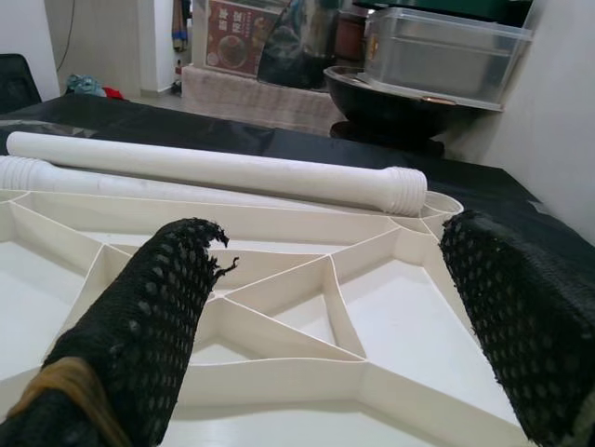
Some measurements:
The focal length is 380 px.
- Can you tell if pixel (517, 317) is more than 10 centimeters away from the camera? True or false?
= False
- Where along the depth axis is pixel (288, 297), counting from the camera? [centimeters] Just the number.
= 27.4
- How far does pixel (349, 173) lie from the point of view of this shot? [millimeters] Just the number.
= 377
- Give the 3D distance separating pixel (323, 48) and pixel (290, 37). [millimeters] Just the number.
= 111
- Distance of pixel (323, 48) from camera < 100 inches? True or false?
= True
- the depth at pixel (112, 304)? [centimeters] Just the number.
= 6.2
